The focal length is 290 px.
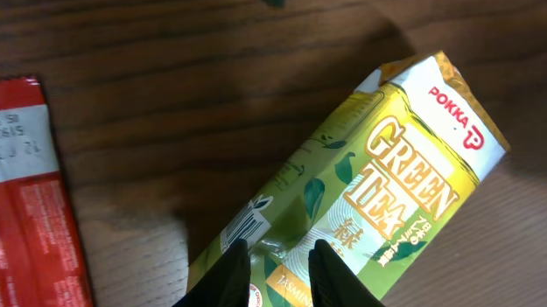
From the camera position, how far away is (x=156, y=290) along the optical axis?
4.92 inches

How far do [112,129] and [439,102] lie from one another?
0.13m

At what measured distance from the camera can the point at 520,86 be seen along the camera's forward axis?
0.16 metres

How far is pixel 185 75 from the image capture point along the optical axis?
4.60 inches

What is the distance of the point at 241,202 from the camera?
0.424 ft

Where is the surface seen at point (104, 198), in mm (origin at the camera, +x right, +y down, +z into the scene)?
(-68, 18, 115)

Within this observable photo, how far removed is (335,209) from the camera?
101mm

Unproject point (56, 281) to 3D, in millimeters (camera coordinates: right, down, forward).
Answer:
(-81, 48, 106)

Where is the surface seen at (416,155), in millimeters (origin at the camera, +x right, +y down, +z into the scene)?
(53, 1, 105)

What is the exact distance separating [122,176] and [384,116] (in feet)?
0.34

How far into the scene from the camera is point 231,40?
119mm

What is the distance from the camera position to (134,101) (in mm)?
113

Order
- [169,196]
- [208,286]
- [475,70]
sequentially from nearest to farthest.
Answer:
[208,286]
[169,196]
[475,70]

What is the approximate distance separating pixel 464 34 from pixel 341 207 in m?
0.12

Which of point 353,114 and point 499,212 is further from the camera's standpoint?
point 499,212

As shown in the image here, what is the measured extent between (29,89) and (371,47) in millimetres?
141

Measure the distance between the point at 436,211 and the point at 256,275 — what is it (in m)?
0.07

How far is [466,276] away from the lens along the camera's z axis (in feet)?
0.56

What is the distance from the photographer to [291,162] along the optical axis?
4.62 inches

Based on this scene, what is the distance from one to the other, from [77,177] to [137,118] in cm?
3.3

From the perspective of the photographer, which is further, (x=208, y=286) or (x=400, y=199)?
(x=400, y=199)

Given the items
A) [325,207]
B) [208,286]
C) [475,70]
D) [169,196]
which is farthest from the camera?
[475,70]
